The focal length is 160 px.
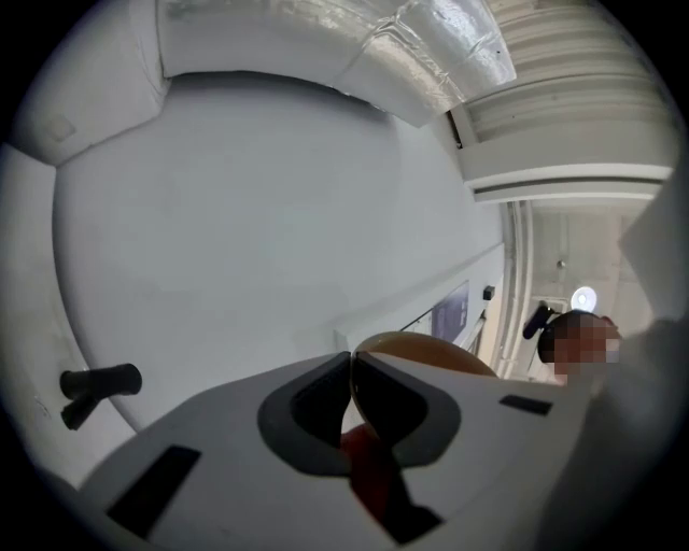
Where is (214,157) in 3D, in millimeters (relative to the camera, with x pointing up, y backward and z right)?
(209, -205, -240)

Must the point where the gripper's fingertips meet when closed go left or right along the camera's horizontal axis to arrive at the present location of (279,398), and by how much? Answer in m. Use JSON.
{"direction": "left", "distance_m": 0.036}

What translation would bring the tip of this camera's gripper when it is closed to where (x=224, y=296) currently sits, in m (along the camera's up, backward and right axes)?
(0.012, -0.138, -0.228)

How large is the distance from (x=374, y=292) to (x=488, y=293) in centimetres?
128.8

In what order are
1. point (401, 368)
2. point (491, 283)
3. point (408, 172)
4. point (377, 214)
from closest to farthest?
point (401, 368), point (377, 214), point (408, 172), point (491, 283)

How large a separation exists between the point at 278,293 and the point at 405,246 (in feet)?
1.350

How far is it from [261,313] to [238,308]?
44 millimetres

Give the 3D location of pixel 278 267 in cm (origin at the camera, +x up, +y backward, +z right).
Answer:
(1.2, -30.3, -13.6)

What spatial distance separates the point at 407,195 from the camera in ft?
1.680

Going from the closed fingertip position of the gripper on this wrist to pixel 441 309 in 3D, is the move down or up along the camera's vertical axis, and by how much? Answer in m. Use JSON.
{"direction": "down", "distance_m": 0.100}

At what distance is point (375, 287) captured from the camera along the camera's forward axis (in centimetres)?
45.3

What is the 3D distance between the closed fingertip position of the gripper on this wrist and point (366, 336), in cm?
29.6

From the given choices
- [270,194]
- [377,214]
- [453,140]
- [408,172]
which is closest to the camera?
[270,194]

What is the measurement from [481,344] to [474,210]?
312.1cm

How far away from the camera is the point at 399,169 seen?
484 millimetres

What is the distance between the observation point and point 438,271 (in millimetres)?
665

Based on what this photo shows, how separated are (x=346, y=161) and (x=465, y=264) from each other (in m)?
0.896

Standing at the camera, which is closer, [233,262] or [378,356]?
[378,356]

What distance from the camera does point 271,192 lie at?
278 mm

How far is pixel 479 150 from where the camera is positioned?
0.703 metres

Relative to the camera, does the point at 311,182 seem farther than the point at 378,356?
Yes

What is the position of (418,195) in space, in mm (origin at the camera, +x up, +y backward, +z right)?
(294, -548, 263)

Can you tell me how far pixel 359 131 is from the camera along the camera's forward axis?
1.235ft

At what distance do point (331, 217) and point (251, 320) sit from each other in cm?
27.3

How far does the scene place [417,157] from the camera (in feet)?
1.780

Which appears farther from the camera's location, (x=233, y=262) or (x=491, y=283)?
(x=491, y=283)

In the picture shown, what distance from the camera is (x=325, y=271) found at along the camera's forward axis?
14.32 inches
